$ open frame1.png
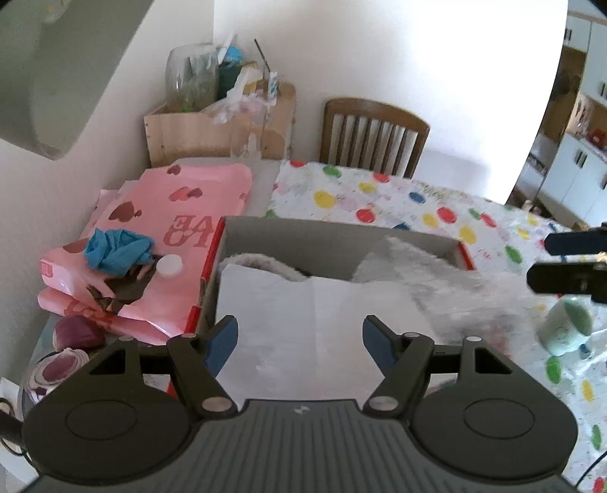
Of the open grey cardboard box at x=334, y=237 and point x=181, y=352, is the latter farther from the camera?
No
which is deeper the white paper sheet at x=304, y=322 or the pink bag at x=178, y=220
The pink bag
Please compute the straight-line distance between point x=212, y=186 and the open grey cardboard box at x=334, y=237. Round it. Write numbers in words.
Twenty-seven centimetres
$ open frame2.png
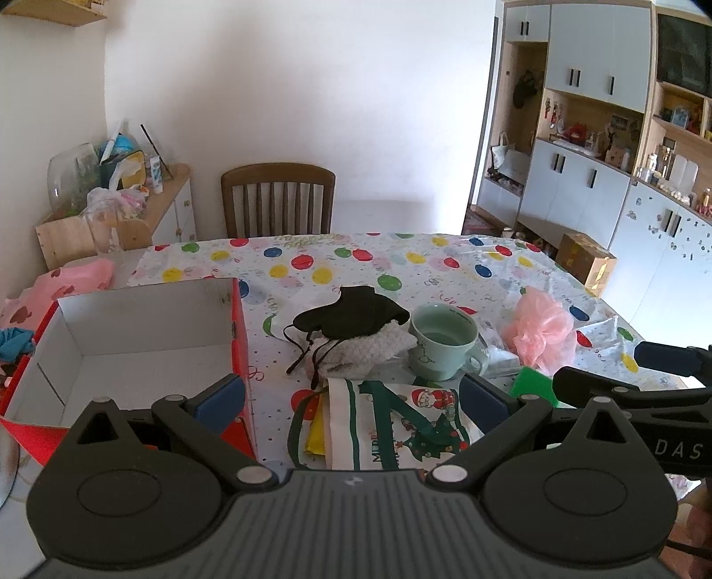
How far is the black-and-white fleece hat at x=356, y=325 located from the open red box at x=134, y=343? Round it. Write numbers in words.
Thirty-one centimetres
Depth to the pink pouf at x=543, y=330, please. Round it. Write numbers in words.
Forty-one centimetres
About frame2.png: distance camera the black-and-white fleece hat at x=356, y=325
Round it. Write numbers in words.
Thirty-nine centimetres
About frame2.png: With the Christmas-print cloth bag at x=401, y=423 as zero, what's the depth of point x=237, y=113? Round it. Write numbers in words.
Seventy-three centimetres
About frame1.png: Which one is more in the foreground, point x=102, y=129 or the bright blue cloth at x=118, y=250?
The bright blue cloth at x=118, y=250
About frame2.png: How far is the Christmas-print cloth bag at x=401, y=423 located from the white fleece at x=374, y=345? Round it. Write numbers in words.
Nine centimetres
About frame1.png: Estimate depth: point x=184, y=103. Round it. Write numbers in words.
Fifty-nine centimetres
